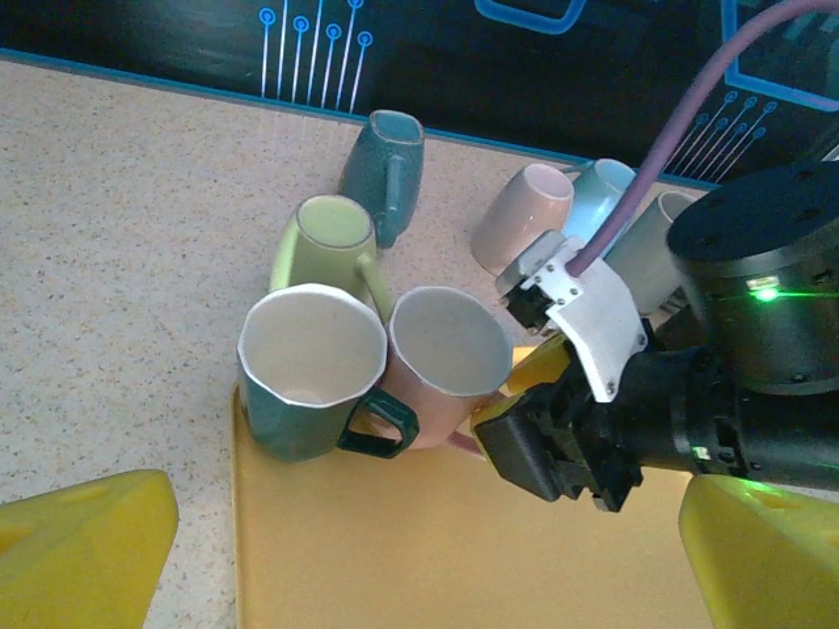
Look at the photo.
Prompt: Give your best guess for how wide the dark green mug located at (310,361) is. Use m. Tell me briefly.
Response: Approximately 0.08 metres.

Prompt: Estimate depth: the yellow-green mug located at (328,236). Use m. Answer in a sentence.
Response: The yellow-green mug located at (328,236) sits about 0.36 metres away.

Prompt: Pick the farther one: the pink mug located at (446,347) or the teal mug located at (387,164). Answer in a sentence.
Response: The farther one is the teal mug.

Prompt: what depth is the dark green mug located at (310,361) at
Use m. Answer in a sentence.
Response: The camera is 0.33 metres from the dark green mug located at (310,361).

